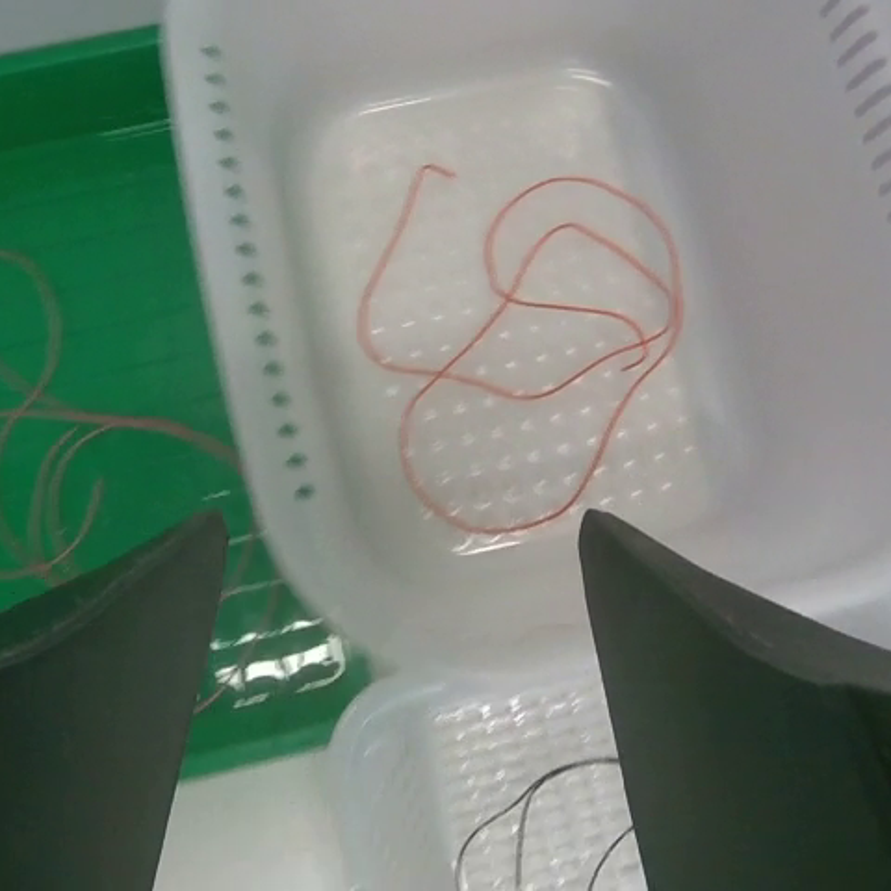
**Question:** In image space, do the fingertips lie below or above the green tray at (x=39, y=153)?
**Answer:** below

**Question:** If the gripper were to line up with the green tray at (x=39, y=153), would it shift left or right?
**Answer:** left

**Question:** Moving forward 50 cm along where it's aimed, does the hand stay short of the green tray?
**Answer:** no

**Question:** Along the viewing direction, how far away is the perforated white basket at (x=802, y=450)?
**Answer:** 37 cm

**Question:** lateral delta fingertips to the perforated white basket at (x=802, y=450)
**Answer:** right by 21 cm

